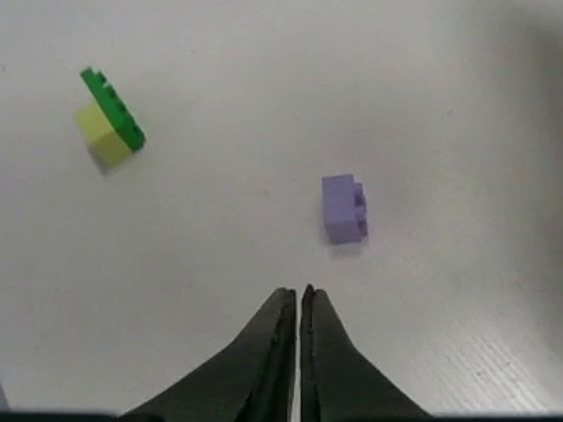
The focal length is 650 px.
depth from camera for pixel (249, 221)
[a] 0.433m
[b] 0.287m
a
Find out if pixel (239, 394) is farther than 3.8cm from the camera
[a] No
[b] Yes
b
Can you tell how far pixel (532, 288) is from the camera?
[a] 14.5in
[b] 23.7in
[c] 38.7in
a
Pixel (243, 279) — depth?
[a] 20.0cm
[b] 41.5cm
b
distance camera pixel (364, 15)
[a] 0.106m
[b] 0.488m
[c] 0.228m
b
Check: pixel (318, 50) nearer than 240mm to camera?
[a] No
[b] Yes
a
